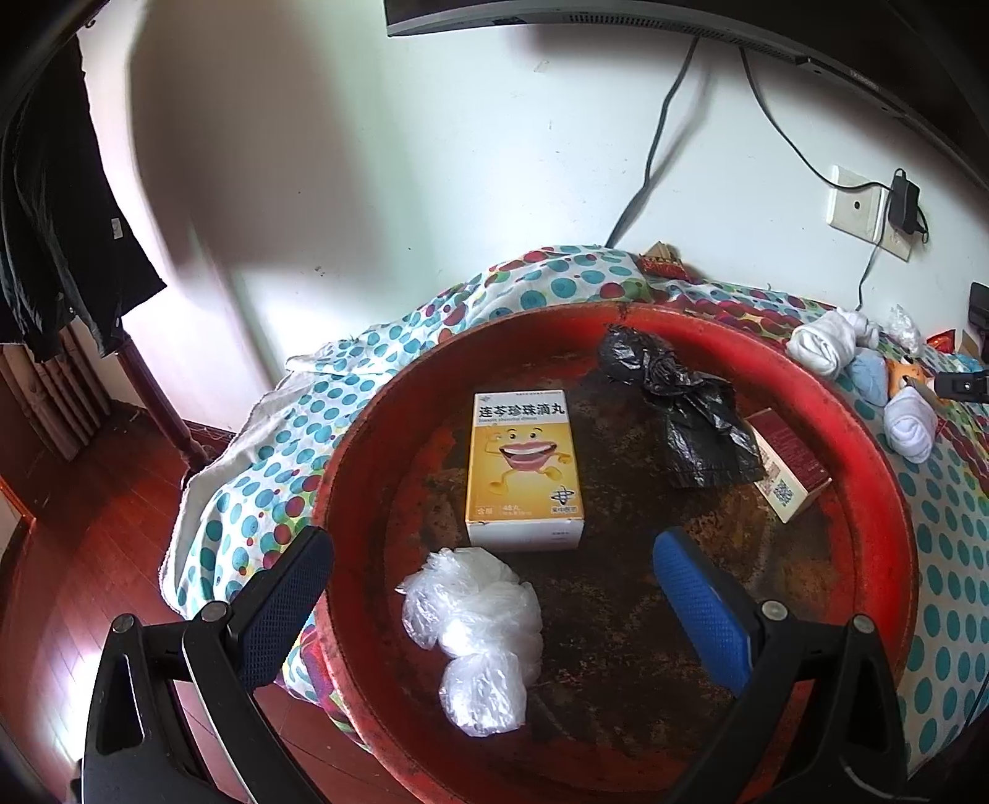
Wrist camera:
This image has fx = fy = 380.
> To grasp the yellow medicine box at pixel x=523, y=490, what opening width is needed, in cm? Round it.
The yellow medicine box at pixel x=523, y=490 is approximately 5 centimeters in width.
> What's the z-distance of the black plastic bag at pixel x=709, y=444 from the camera, in cm? Round it.
Seen from the camera, the black plastic bag at pixel x=709, y=444 lies at a depth of 19 centimeters.
